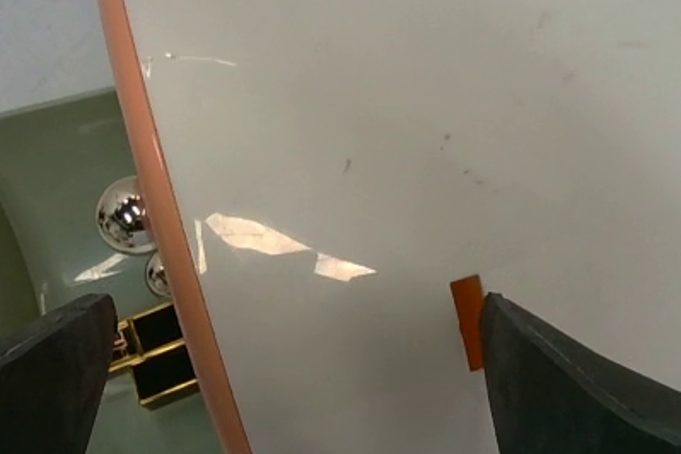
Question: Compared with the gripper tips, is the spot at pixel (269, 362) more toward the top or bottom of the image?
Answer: bottom

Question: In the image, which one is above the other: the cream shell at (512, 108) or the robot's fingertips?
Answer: the cream shell at (512, 108)

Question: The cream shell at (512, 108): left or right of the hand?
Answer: right

